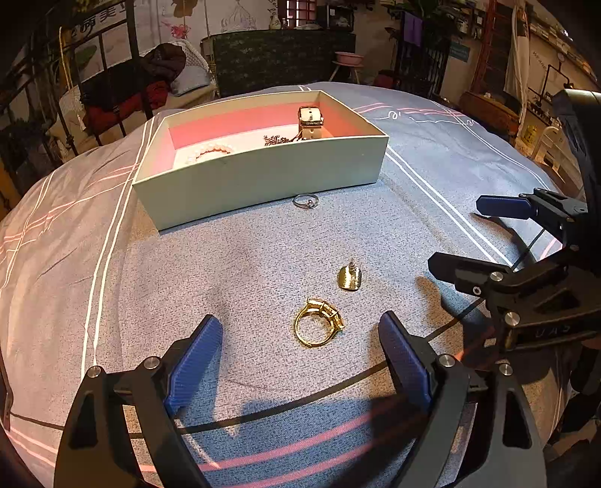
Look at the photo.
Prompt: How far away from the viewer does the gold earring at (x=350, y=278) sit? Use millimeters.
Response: 133 millimeters.

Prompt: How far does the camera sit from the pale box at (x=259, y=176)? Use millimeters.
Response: 157 millimeters.

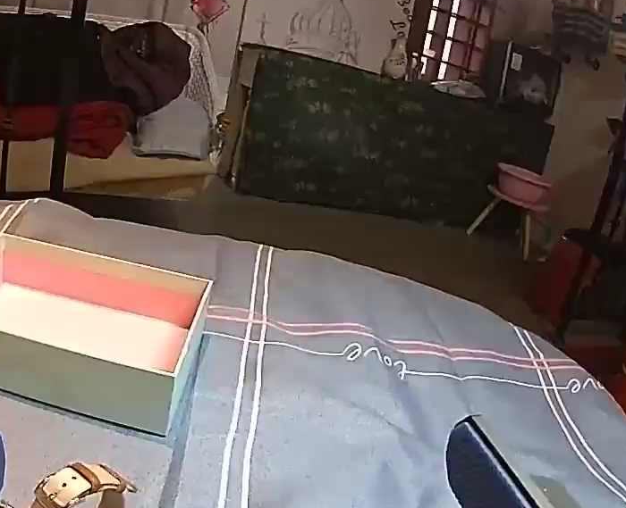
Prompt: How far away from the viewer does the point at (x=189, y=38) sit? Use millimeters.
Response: 2040 millimeters.

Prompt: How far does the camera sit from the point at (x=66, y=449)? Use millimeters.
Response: 291 millimeters.

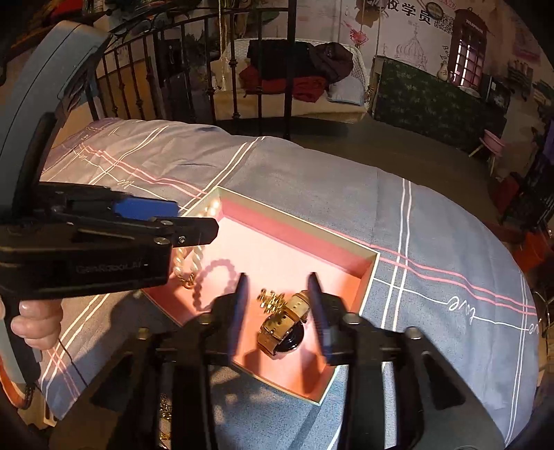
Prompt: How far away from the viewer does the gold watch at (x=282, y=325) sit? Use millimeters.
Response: 139 millimeters.

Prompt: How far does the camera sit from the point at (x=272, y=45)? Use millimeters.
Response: 1154 millimeters.

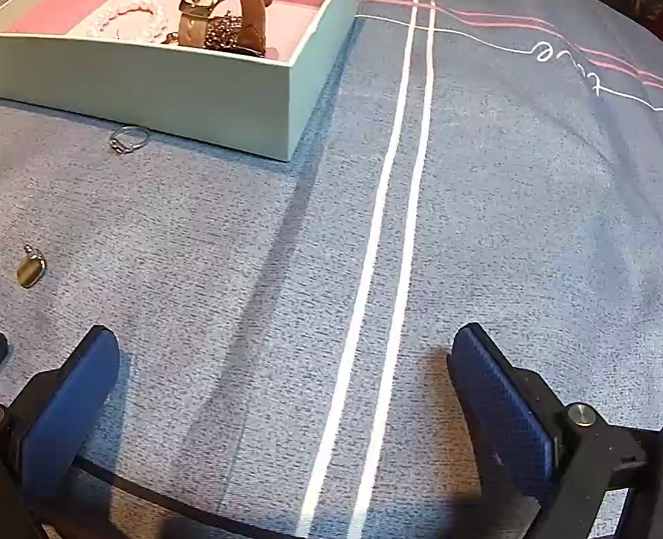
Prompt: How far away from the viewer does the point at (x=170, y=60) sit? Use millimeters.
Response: 135 millimeters.

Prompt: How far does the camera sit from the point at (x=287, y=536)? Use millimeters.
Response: 93 millimeters.

